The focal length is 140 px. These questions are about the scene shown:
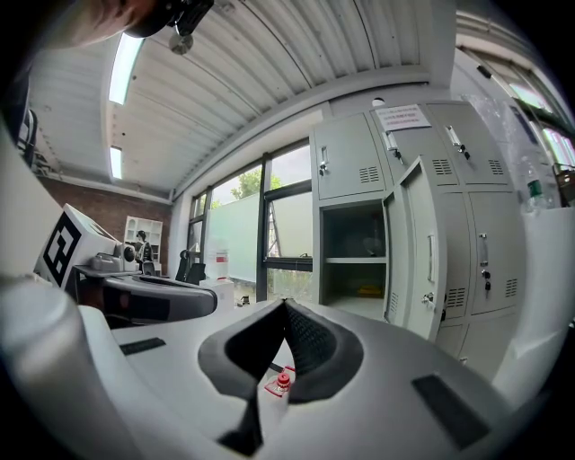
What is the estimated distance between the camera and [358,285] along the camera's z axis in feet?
2.412

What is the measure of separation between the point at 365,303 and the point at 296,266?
871 mm

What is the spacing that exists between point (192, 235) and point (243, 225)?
197.0 centimetres

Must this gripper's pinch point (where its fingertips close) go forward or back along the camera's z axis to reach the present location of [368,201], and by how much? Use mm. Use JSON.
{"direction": "forward", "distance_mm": 343}

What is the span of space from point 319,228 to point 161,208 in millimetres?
4434

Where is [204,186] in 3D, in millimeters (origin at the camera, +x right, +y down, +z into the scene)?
(-1860, -1011, 2693)

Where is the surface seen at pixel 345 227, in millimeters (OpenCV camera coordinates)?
(349, -22, 777)

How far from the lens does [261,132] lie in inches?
59.74

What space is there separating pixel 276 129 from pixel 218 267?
1692 millimetres

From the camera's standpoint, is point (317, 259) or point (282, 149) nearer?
point (317, 259)

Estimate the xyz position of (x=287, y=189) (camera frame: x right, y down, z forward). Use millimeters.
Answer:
(8, -487, 1520)

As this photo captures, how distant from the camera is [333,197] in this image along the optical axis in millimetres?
514

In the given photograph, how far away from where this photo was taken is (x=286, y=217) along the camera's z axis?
5.375ft

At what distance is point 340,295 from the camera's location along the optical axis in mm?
681

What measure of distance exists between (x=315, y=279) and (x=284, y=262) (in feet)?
3.184

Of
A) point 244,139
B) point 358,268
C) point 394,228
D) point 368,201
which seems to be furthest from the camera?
point 244,139

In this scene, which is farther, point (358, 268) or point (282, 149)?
point (282, 149)

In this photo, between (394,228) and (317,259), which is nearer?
(394,228)

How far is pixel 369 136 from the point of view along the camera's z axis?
17.77 inches

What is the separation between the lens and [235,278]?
1.974 meters

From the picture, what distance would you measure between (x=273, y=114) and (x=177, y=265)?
3615 millimetres

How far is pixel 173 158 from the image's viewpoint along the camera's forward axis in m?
1.968

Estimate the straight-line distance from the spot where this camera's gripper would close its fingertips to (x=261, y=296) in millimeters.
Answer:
1650

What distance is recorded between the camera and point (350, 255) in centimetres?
74.2

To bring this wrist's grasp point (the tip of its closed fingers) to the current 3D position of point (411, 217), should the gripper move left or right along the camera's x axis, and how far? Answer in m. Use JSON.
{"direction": "right", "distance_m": 0.312}

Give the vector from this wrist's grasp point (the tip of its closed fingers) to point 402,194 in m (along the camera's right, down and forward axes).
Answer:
(0.301, -0.148, 0.174)

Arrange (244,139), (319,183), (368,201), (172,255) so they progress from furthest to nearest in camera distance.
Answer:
1. (172,255)
2. (244,139)
3. (319,183)
4. (368,201)
